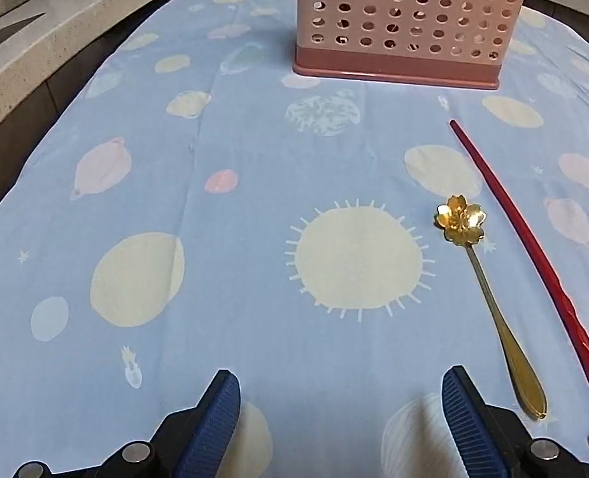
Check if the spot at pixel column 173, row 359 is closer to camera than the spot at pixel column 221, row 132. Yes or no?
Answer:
Yes.
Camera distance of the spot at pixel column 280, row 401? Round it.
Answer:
About 0.14 meters.
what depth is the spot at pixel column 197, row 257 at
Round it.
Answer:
About 0.19 meters.
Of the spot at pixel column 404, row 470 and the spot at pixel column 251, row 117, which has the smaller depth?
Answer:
The spot at pixel column 404, row 470.
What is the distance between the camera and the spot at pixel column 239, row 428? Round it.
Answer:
About 0.13 meters.
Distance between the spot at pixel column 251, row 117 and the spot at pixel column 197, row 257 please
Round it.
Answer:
About 0.12 meters.
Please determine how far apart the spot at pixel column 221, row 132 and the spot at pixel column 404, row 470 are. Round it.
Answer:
About 0.22 meters.
